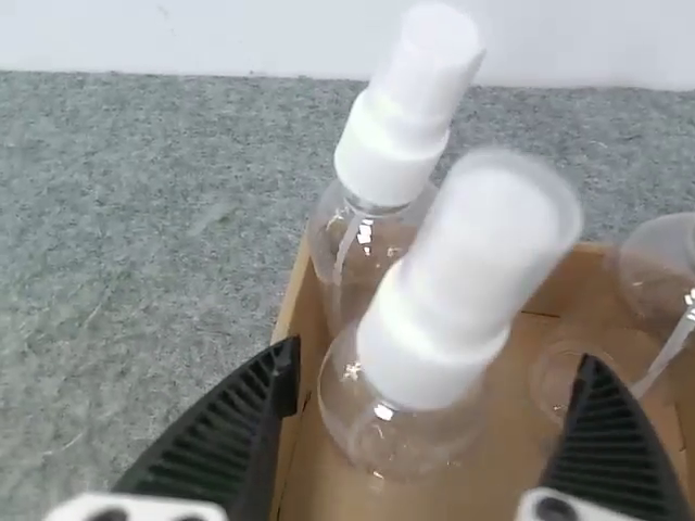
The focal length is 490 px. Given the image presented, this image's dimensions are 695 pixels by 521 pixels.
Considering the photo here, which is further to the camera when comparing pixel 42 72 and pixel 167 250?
pixel 42 72

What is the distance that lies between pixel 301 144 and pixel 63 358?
231mm

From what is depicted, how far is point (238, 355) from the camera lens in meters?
0.30

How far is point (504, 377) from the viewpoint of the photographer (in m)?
0.28

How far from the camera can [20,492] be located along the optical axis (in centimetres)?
26.0

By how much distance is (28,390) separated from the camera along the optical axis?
291 mm

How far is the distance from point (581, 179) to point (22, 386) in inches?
15.81

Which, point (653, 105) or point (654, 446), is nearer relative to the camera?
point (654, 446)

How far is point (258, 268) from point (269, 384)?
9.18 inches

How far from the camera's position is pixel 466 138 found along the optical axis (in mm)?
406

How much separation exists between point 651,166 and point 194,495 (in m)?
0.40

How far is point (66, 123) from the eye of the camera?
43.0 centimetres

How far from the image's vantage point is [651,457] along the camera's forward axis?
3.26 inches

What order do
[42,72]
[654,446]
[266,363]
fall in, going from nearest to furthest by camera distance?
[654,446], [266,363], [42,72]

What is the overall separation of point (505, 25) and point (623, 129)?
126mm

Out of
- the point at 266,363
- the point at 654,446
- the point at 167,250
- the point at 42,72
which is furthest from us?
the point at 42,72

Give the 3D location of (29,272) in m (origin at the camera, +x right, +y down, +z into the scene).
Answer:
(-0.228, 0.008, 0.343)

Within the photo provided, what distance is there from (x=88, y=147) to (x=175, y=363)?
8.94 inches

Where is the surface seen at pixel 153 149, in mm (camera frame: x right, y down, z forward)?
(-169, -94, 409)

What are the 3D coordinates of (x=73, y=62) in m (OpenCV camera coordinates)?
(-0.262, -0.184, 0.453)

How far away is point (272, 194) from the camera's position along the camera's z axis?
1.232ft

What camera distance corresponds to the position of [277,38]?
42.2 cm
